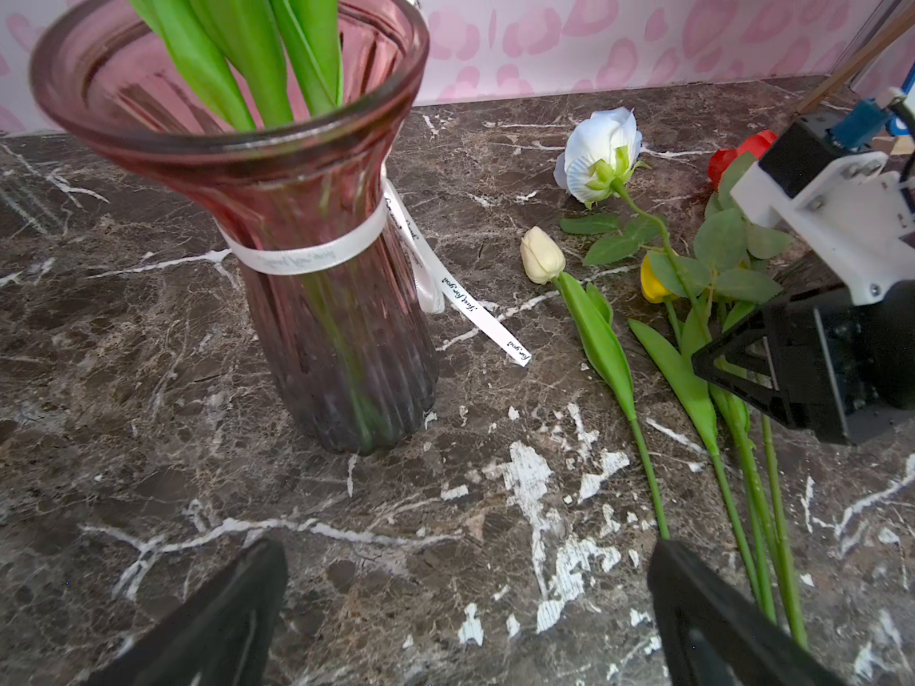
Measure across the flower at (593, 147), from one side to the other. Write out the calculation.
Physical span ≈ 6.5 cm
Edge pixels: (572, 132), (630, 175)
Apparent span = √((630 − 572)² + (175 − 132)²) = 72 px
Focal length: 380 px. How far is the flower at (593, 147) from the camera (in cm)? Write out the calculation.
Depth = focal length × physical span / apparent span = 380 × 6.5 / 72 = 34.3 cm
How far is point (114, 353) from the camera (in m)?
0.290
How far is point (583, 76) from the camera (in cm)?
52.8
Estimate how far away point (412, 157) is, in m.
0.426
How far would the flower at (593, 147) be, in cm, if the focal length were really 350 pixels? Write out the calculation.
Depth = focal length × physical span / apparent span = 350 × 6.5 / 72 = 31.6 cm
